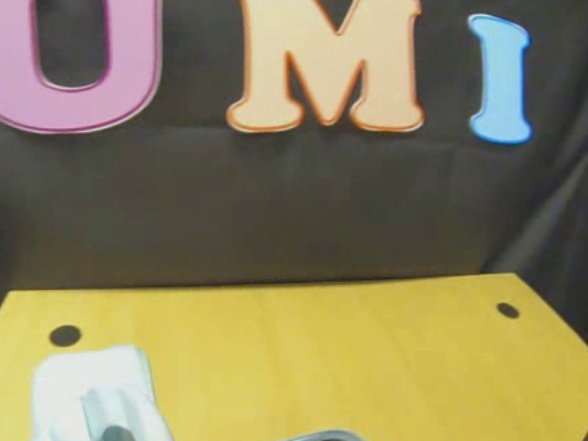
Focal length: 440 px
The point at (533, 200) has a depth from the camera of 91.4 centimetres.
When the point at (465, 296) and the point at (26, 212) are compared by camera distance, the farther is the point at (465, 296).
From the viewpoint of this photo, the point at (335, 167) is 71.7 centimetres away.
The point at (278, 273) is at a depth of 79.8 centimetres.
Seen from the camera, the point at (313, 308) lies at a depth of 74.8 centimetres.
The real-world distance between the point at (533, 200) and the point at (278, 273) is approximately 64.1 centimetres.
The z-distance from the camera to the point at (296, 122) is 65.3 centimetres.
